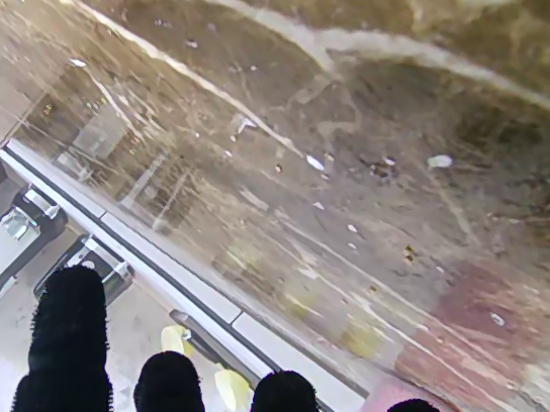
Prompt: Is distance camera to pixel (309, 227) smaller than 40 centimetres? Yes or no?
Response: yes

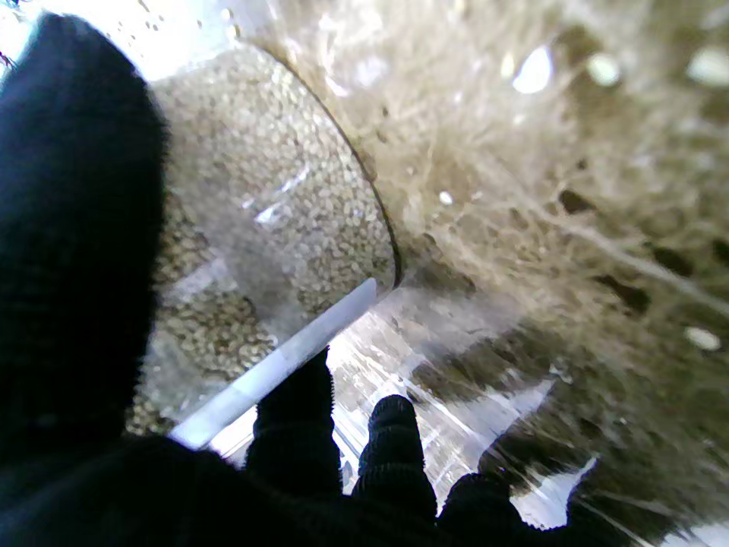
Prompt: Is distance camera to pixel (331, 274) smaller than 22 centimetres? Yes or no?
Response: yes

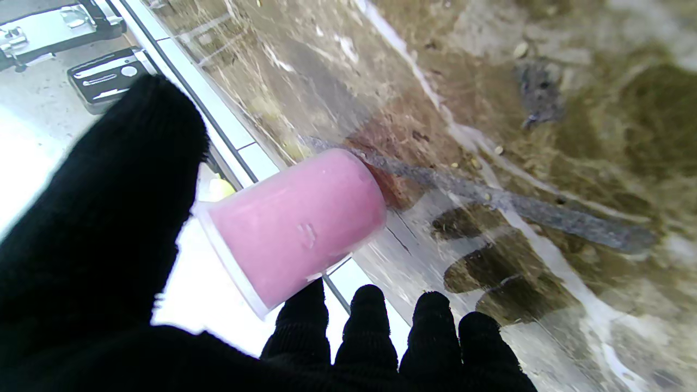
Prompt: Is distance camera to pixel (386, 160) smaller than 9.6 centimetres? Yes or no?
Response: no

